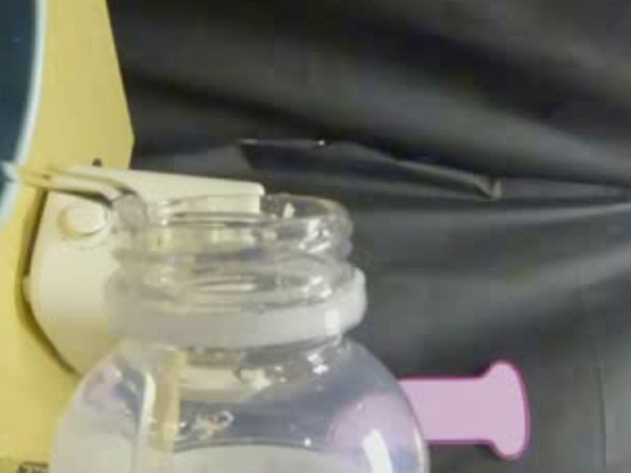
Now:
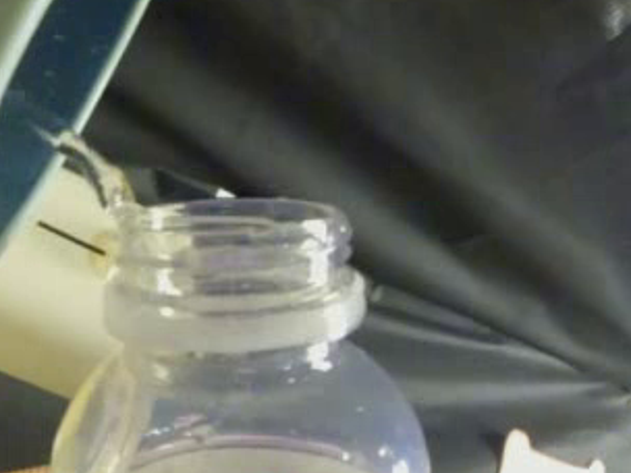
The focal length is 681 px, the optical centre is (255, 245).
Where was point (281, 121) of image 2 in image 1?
[334, 54]
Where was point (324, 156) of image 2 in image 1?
[389, 73]
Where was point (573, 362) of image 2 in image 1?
out of view
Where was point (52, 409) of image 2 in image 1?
hidden
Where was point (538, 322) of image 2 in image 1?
out of view
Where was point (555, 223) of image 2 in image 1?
out of view
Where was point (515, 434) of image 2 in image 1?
out of view
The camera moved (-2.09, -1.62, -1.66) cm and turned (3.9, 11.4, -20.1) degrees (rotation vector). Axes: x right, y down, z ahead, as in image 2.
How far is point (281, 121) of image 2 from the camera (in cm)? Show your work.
In image 1: (334, 54)
Lens distortion: too large to triangulate
Depth by eye ≈ 100.7 cm
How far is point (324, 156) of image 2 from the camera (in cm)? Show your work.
In image 1: (389, 73)
Lens distortion: too large to triangulate
Depth by eye ≈ 104.5 cm
